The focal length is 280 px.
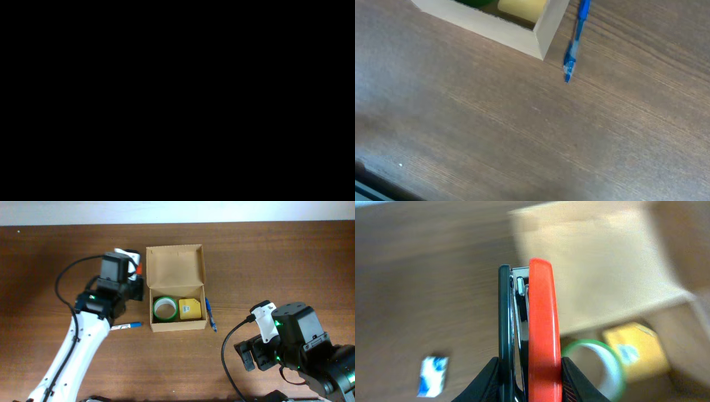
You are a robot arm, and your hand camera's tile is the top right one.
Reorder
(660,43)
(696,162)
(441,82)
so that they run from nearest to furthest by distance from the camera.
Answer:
(696,162)
(660,43)
(441,82)

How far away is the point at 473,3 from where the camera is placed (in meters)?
0.41

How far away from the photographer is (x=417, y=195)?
389 millimetres

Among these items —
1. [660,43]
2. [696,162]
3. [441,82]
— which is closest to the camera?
[696,162]

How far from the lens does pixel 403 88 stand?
0.41 m

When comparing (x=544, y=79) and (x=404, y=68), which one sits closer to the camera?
(x=544, y=79)

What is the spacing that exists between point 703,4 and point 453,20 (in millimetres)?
345

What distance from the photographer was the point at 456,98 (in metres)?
0.40

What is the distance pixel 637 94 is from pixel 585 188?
0.473 feet

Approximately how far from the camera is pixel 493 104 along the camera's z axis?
1.285 ft

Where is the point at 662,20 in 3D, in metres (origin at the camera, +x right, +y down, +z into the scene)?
(0.180, -0.111, 0.378)

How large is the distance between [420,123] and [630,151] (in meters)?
0.29

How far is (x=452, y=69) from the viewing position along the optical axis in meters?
0.41

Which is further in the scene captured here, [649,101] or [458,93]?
[458,93]

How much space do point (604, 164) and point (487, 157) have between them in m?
0.16

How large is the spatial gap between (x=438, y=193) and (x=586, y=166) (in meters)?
0.20

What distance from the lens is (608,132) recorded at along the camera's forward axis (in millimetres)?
368

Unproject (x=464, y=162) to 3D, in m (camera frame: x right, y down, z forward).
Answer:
(-0.092, 0.085, 0.386)

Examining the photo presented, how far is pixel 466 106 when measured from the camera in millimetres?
396

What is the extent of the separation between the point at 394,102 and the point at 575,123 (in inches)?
10.07

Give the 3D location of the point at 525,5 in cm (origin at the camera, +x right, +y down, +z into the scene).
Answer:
(-0.8, -12.8, 38.8)

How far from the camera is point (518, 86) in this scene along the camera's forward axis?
39.1cm
